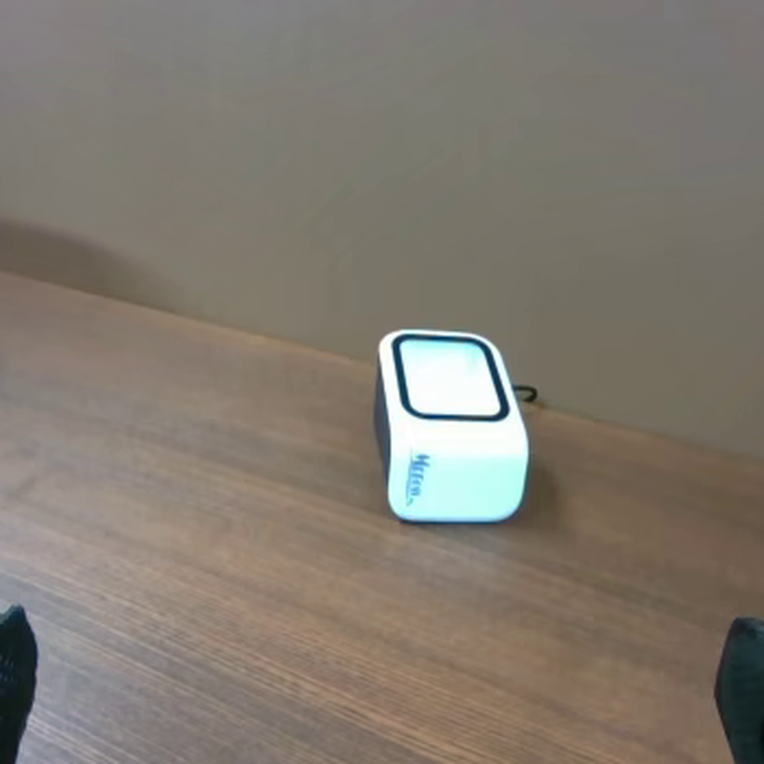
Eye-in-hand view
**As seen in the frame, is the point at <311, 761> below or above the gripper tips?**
below

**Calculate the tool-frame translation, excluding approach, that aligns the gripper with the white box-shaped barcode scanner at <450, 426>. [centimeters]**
4.4 centimeters right, then 13.4 centimeters down

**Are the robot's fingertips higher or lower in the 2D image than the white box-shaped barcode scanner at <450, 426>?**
lower

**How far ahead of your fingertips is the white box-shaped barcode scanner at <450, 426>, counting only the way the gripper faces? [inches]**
~12.8 inches

